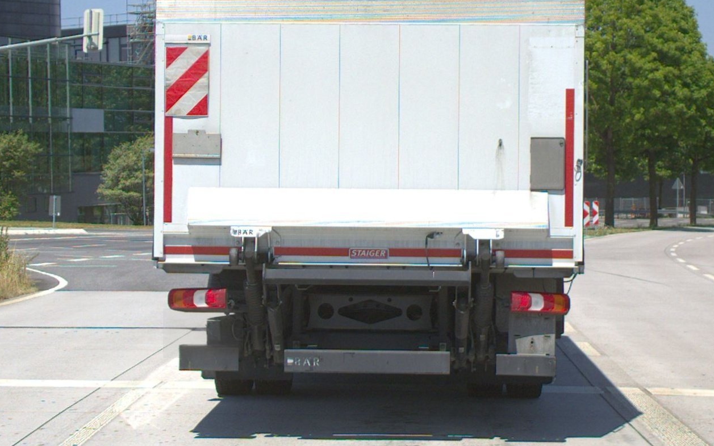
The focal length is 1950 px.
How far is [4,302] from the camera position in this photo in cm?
2529

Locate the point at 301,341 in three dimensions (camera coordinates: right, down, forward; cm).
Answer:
(-33, 70, 1160)

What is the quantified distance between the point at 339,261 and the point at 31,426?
8.52ft

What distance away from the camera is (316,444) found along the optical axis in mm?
11717

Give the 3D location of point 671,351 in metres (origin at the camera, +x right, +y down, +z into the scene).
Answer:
(3.06, 1.24, 18.98)

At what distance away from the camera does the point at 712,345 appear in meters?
19.9

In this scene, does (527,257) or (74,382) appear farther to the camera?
(74,382)

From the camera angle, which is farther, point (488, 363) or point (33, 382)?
point (33, 382)

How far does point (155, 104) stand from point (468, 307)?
10.9ft

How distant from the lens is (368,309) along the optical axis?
459 inches

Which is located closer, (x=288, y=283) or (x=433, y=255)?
(x=433, y=255)

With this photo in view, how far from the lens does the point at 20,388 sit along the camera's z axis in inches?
586

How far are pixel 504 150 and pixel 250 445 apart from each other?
7.64ft

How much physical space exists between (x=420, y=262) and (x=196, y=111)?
1546 mm

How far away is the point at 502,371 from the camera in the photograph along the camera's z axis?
11696 mm

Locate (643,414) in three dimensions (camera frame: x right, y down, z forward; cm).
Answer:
(199, 132, 1352)

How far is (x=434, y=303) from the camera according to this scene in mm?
11670

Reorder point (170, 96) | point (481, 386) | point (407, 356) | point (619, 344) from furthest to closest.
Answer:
point (619, 344) → point (481, 386) → point (407, 356) → point (170, 96)

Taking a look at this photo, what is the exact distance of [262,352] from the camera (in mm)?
11661

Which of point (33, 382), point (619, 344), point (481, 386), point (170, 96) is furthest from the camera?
point (619, 344)

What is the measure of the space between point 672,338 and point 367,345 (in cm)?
947

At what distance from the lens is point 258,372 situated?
44.5 ft

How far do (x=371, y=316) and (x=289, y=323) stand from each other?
156cm
